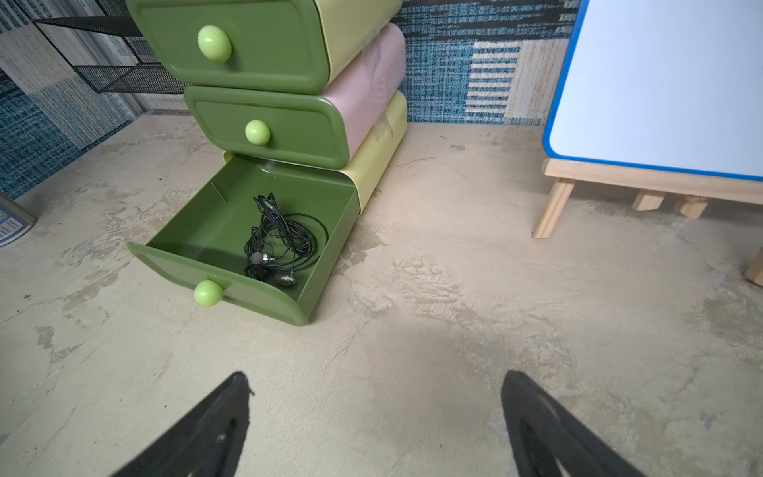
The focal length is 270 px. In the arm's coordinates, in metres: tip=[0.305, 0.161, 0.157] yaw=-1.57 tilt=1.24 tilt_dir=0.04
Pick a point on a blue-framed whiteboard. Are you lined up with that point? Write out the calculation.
Blue-framed whiteboard: at (658, 100)
Where the gripper would land if it went straight down: (397, 456)
Gap right in the image ≈ 0.227 m
Gap up in the image ≈ 0.198 m
Image right, in the arm's axes = (cos(yaw), sin(yaw)) = (cos(-1.57), sin(-1.57)) = (0.001, -1.000)
Image up, in the arm's axes = (-sin(yaw), cos(yaw)) = (1.000, 0.001)
Move = gap right × image right + gap up × image up = 0.227 × (0.001, -1.000) + 0.198 × (1.000, 0.001) = (0.198, -0.227) m
Target = tip + move = (0.305, 0.161) + (0.198, -0.227) = (0.503, -0.066) m
Distance to move = √(0.198² + (-0.227)²) = 0.301 m
Lined up (within 0.02 m)? 0.301 ≥ 0.02, so no
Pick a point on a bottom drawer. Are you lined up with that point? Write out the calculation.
Bottom drawer: at (215, 235)
Where the gripper would land if it went straight down: (397, 456)
Gap right in the image ≈ -0.230 m
Gap up in the image ≈ 0.216 m
Image right, in the arm's axes = (cos(yaw), sin(yaw)) = (cos(-1.57), sin(-1.57)) = (0.001, -1.000)
Image up, in the arm's axes = (-sin(yaw), cos(yaw)) = (1.000, 0.001)
Move = gap right × image right + gap up × image up = -0.230 × (0.001, -1.000) + 0.216 × (1.000, 0.001) = (0.216, 0.230) m
Target = tip + move = (0.305, 0.161) + (0.216, 0.230) = (0.521, 0.391) m
Distance to move = √(0.216² + 0.230²) = 0.316 m
Lined up (within 0.02 m)? 0.316 ≥ 0.02, so no
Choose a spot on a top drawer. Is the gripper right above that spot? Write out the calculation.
Top drawer: at (276, 45)
Where the gripper would land if it went straight down: (397, 456)
Gap right in the image ≈ -0.079 m
Gap up in the image ≈ 0.222 m
Image right, in the arm's axes = (cos(yaw), sin(yaw)) = (cos(-1.57), sin(-1.57)) = (0.001, -1.000)
Image up, in the arm's axes = (-sin(yaw), cos(yaw)) = (1.000, 0.001)
Move = gap right × image right + gap up × image up = -0.079 × (0.001, -1.000) + 0.222 × (1.000, 0.001) = (0.222, 0.079) m
Target = tip + move = (0.305, 0.161) + (0.222, 0.079) = (0.527, 0.240) m
Distance to move = √(0.222² + 0.079²) = 0.236 m
Lined up (within 0.02 m)? 0.236 ≥ 0.02, so no
